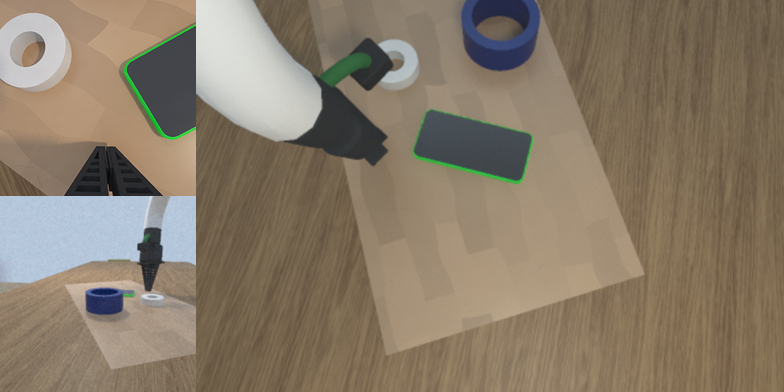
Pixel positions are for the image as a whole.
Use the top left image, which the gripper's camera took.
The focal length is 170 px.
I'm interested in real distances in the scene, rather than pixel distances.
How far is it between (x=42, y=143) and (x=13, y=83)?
2.19 inches

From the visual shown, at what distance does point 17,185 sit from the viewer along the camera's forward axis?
14.8 cm

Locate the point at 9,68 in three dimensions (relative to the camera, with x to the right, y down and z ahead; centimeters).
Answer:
(-7.4, -2.5, 14.3)

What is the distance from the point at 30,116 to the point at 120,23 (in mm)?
117

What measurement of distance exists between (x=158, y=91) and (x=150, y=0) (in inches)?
3.39

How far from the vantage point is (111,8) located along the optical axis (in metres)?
0.16

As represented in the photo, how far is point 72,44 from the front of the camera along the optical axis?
160mm

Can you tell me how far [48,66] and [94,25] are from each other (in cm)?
6.0

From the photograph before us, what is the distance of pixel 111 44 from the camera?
0.16 metres

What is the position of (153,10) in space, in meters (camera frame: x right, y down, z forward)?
(0.050, -0.079, 0.156)

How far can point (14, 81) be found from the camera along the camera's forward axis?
14.1 cm

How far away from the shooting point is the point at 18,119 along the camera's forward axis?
0.511 ft

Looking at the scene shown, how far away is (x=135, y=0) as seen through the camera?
160 mm

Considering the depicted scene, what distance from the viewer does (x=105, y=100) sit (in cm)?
14.9
